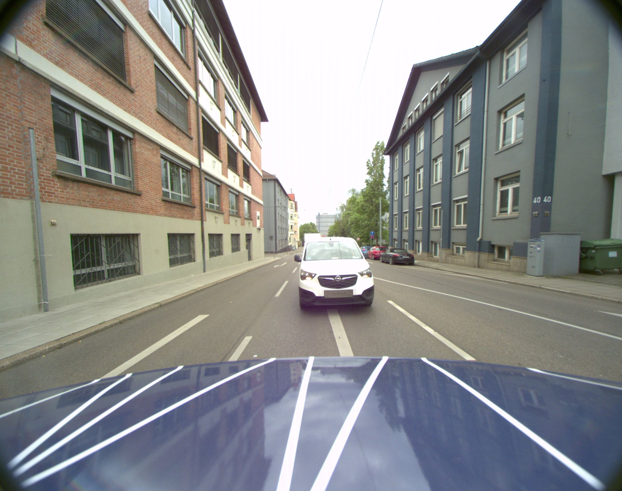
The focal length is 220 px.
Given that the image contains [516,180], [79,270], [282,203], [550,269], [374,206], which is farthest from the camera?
[282,203]

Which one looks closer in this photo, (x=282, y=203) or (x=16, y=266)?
(x=16, y=266)

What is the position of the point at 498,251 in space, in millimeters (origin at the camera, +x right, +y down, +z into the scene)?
(10824, 213, 12693)

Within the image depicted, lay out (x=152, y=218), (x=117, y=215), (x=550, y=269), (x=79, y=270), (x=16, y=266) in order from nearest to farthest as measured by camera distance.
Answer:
(x=16, y=266) → (x=79, y=270) → (x=117, y=215) → (x=152, y=218) → (x=550, y=269)

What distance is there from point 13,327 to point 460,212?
21621mm

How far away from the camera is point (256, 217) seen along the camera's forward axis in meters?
25.4

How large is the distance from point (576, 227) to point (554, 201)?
61.6 inches

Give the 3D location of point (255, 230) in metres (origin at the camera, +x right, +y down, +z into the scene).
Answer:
(-6.42, -1.93, 24.71)

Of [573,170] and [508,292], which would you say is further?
[573,170]

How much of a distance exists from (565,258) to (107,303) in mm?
17253

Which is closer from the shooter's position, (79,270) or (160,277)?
(79,270)

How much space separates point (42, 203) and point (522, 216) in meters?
17.9

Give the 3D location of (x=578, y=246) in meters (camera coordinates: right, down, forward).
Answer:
(11.31, -0.06, 9.29)

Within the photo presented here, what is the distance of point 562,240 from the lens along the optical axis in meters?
9.32

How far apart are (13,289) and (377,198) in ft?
135

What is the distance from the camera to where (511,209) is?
38.8 feet

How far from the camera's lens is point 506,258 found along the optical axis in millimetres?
12119

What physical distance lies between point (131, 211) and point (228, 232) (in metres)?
8.97

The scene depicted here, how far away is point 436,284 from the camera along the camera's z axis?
29.9ft

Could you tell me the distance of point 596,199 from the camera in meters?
9.88

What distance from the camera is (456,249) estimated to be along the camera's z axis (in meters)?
16.3

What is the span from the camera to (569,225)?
994cm

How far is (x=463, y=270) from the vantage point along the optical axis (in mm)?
13472
